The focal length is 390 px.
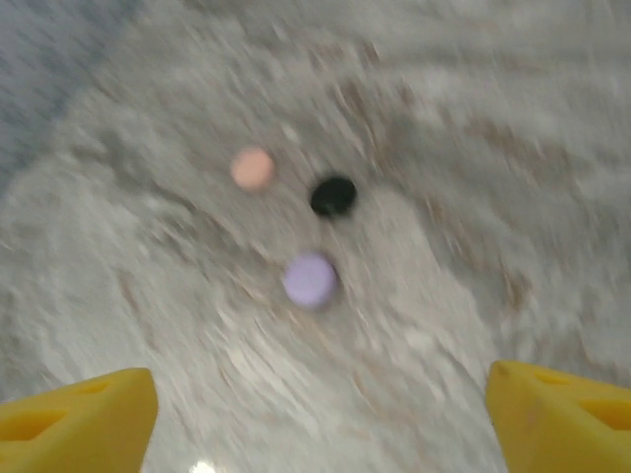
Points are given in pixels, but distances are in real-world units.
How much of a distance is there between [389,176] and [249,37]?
1.064 feet

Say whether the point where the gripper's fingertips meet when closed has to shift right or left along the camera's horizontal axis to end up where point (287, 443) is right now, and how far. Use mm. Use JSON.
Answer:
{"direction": "left", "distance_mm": 27}

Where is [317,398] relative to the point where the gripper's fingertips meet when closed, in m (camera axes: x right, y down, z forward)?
(-0.001, 0.104, 0.237)

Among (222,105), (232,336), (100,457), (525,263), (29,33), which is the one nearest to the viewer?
(100,457)

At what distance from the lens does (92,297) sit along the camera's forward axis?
461 millimetres

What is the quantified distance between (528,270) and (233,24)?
0.528m

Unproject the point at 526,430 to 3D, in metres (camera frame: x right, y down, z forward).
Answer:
(0.043, 0.040, 0.078)

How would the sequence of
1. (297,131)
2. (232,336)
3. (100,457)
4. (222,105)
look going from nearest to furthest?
(100,457) → (232,336) → (297,131) → (222,105)

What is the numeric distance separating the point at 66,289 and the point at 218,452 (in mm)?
295

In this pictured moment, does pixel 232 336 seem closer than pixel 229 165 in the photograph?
Yes

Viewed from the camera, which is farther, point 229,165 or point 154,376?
point 229,165

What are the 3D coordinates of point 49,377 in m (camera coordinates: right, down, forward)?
(-0.306, 0.162, 0.435)

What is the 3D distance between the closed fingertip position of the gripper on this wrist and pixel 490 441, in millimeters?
252

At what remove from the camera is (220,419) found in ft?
1.154

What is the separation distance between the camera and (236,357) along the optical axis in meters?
0.370

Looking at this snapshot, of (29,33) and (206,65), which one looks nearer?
(206,65)

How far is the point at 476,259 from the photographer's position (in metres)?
0.331

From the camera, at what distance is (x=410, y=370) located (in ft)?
1.034

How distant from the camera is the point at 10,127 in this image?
63.4 centimetres

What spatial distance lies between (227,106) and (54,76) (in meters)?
0.389

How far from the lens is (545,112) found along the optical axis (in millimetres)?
360

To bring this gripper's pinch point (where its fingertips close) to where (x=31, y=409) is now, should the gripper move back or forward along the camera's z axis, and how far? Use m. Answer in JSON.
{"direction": "back", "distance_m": 0.022}

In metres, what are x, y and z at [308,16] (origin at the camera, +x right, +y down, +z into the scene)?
(-0.013, -0.302, 0.526)

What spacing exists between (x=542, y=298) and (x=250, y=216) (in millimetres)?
290

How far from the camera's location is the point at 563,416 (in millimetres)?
66

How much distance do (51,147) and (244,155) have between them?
38.3cm

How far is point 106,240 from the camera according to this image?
488mm
